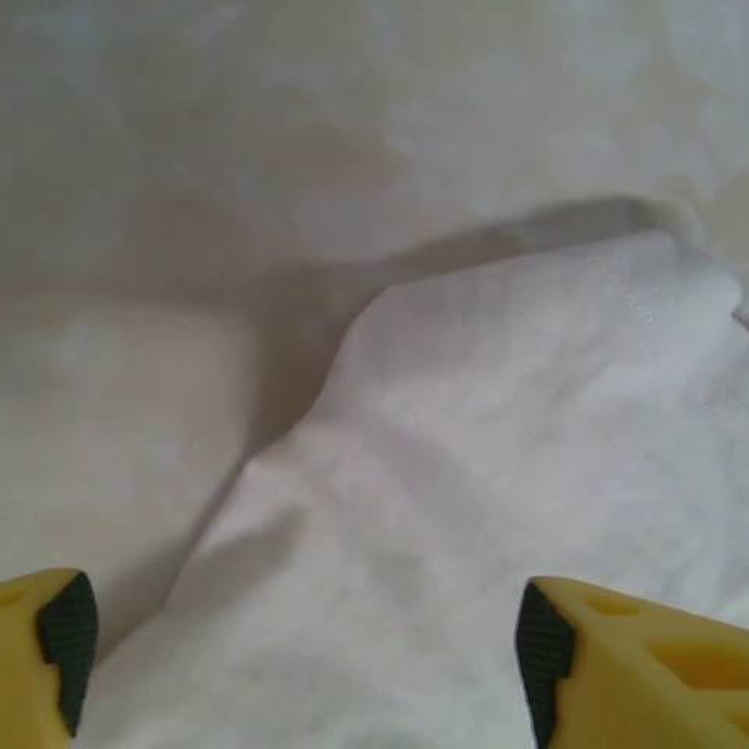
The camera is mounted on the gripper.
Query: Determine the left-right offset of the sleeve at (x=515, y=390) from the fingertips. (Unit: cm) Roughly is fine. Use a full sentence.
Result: Compared with the fingertips, the sleeve at (x=515, y=390) sits off to the side by 5 cm right.
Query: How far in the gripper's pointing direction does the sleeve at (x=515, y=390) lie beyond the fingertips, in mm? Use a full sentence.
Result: Ignoring sideways offset, the sleeve at (x=515, y=390) is ahead of the fingertips along the tool axis by 64 mm.
